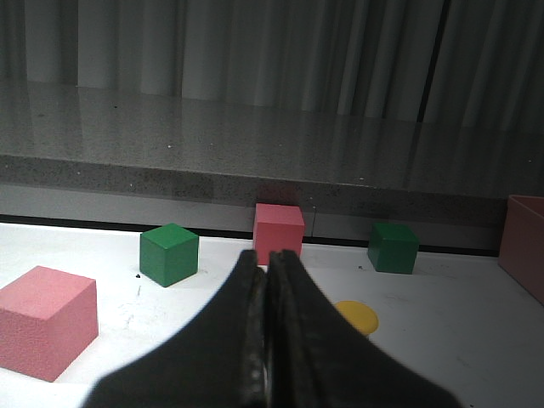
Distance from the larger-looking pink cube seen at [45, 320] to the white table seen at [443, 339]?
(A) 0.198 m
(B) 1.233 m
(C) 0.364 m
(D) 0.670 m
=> (C) 0.364 m
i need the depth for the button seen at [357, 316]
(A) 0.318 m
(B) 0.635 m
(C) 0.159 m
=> (A) 0.318 m
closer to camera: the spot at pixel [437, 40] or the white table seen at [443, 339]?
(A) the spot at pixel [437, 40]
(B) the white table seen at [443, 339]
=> (B) the white table seen at [443, 339]
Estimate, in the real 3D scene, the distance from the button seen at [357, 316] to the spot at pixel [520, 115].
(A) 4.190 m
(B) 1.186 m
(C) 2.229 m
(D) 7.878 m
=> (B) 1.186 m
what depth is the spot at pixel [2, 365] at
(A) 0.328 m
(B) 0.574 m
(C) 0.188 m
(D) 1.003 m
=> (A) 0.328 m
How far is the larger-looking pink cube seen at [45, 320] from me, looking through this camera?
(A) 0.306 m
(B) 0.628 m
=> (A) 0.306 m
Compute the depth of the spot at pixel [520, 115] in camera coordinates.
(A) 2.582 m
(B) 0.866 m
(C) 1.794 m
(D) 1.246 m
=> (D) 1.246 m
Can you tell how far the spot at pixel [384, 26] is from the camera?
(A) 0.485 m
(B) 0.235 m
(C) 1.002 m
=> (C) 1.002 m
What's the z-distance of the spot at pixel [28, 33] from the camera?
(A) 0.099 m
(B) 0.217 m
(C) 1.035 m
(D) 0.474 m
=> (C) 1.035 m
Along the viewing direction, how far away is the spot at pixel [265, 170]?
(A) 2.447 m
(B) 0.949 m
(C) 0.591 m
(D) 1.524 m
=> (C) 0.591 m
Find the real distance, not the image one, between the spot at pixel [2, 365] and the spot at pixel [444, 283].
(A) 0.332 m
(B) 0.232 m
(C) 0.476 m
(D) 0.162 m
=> (C) 0.476 m
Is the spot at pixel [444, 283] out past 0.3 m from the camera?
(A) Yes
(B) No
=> (A) Yes
